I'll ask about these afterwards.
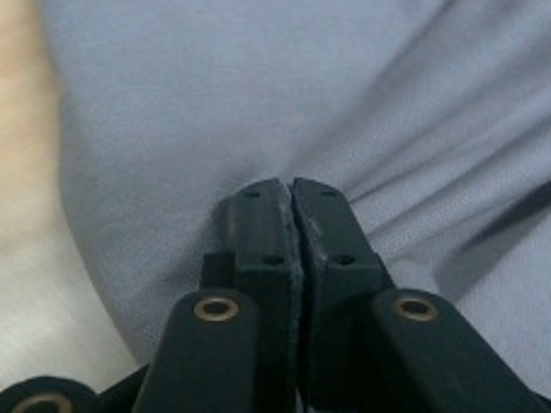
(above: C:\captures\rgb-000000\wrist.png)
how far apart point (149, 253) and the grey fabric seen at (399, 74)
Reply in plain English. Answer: About 6.7 cm apart.
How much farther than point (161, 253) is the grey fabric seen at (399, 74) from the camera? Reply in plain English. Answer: Roughly 2.6 cm.
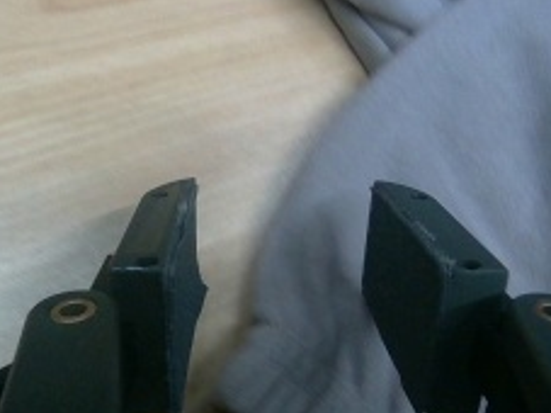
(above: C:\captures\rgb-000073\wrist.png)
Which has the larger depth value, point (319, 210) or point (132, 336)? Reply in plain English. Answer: That would be point (319, 210).
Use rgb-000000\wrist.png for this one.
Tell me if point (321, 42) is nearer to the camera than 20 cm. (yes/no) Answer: Yes
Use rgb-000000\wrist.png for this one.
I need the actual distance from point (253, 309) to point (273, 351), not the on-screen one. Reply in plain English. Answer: Best guess: 1.3 cm.
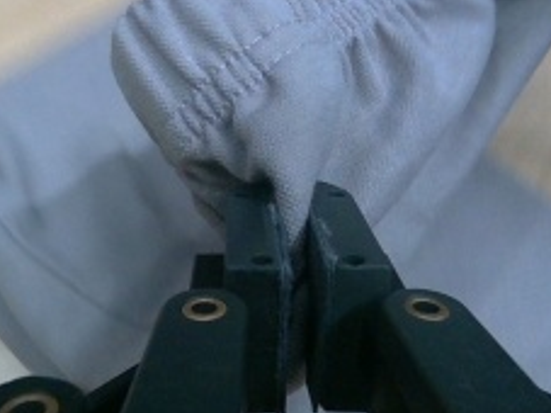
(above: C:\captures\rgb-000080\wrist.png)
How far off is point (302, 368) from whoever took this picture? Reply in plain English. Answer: About 9.2 cm from the camera.
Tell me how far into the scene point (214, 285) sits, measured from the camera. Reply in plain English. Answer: Approximately 8.3 cm.
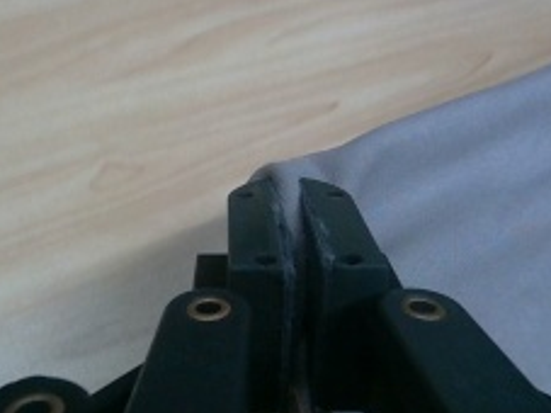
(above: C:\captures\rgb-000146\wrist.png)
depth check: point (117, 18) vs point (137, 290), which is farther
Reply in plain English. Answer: point (117, 18)
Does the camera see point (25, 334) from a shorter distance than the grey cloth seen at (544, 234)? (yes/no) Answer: Yes
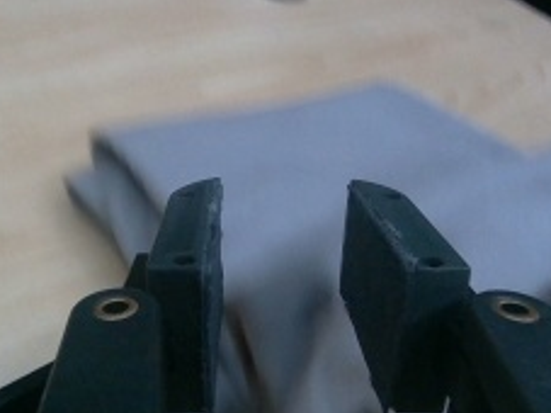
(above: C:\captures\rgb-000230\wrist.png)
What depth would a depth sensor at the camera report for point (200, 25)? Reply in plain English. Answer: 34.9 cm.
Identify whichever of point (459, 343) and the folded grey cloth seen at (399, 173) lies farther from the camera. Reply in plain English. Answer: The folded grey cloth seen at (399, 173), I'd say.
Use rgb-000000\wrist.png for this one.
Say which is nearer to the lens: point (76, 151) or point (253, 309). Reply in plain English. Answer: Point (253, 309) is closer to the camera.
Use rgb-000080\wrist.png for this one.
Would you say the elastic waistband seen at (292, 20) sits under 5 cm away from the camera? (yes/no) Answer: No
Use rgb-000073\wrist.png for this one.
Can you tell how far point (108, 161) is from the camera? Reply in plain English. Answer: Roughly 12.1 cm from the viewpoint.
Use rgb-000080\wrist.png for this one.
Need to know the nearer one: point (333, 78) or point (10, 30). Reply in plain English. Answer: It looks like point (333, 78) is nearer.
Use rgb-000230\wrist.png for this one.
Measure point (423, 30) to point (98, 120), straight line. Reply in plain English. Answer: Estimated: 28.5 cm.
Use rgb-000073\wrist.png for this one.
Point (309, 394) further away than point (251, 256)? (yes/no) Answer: No
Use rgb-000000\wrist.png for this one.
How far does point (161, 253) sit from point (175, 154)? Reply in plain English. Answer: Roughly 2.0 cm.
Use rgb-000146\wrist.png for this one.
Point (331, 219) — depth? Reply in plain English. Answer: About 9.1 cm.
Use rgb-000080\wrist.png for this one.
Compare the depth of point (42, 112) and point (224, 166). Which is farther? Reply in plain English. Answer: Point (42, 112) is deeper.
